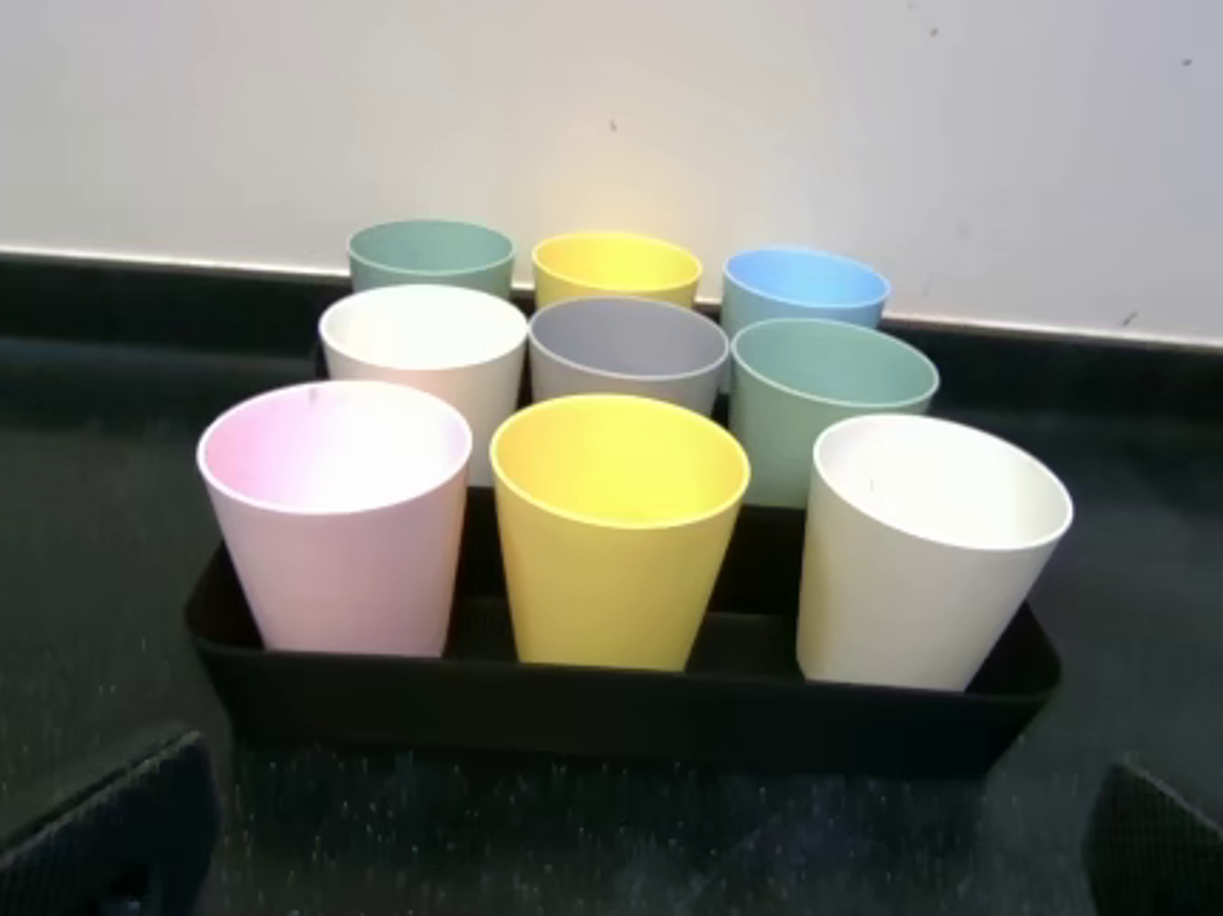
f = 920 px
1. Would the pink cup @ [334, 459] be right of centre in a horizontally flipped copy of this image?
yes
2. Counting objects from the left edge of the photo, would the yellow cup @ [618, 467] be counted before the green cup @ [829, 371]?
yes
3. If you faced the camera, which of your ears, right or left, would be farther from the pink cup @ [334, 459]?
left
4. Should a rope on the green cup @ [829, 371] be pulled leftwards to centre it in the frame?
yes
